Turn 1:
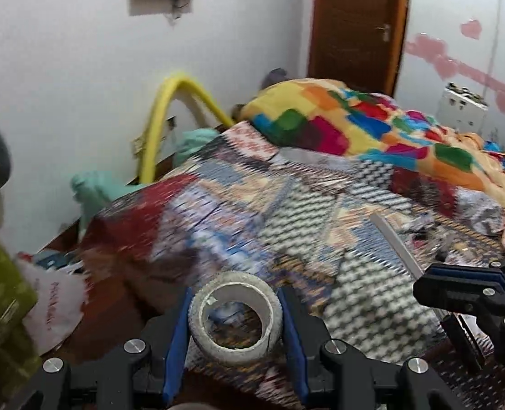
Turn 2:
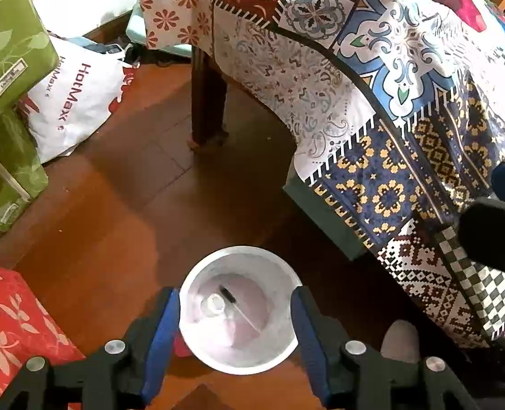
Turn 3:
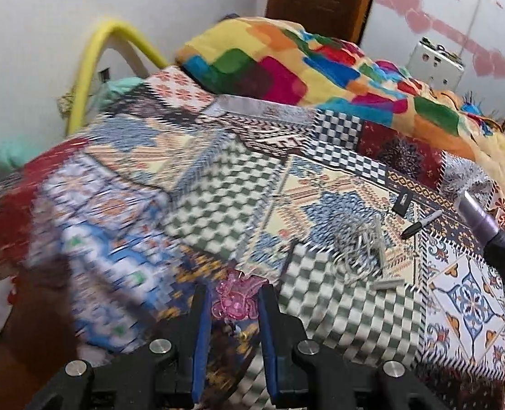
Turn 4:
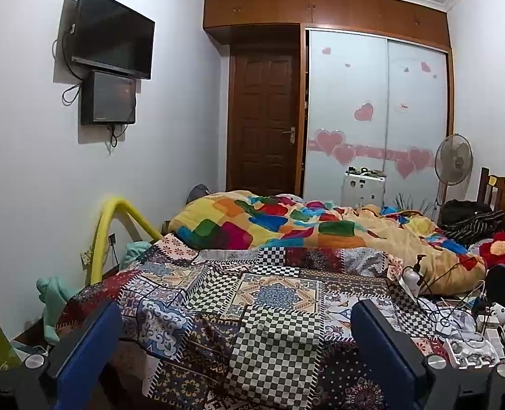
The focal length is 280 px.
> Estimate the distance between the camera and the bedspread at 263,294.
73cm
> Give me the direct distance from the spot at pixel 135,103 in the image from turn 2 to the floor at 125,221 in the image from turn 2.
34cm
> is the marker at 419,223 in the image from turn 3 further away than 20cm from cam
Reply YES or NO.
YES
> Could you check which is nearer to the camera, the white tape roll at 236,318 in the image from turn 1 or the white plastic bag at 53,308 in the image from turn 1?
the white tape roll
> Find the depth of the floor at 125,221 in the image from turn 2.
57cm
